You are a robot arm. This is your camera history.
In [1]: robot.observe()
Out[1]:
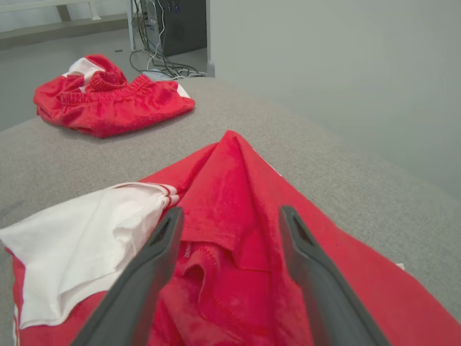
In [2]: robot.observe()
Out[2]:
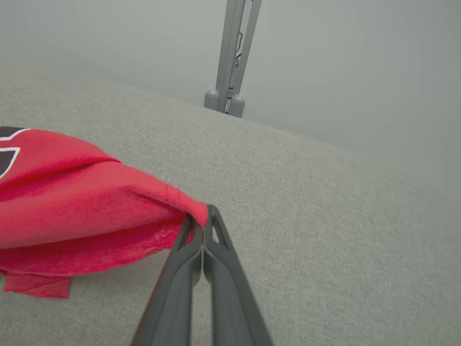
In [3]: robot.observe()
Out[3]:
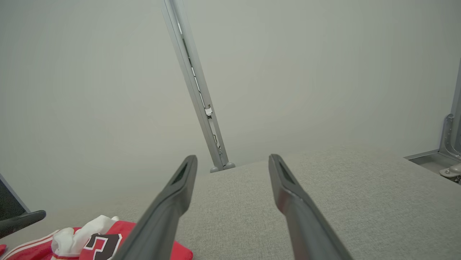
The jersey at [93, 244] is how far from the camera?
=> The jersey at [93, 244] sits about 8.2 in away.
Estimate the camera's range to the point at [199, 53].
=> Somewhere near 23.9 in.
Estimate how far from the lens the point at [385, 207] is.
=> Its depth is about 9.0 in.
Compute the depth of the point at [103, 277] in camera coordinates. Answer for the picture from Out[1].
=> I'd say 6.1 in.
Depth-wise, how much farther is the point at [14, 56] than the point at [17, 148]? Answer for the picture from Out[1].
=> About 59.2 in.
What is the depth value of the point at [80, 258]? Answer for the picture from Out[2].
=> Maybe 5.5 in.
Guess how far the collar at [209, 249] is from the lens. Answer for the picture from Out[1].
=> That's 5.8 in.
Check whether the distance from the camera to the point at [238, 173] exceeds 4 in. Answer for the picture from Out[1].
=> Yes
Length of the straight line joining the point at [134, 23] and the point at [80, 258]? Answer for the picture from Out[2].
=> Straight line: 23.2 in.
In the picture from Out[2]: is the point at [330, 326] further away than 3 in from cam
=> Yes
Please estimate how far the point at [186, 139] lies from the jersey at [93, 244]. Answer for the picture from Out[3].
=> Just about 19.4 in.
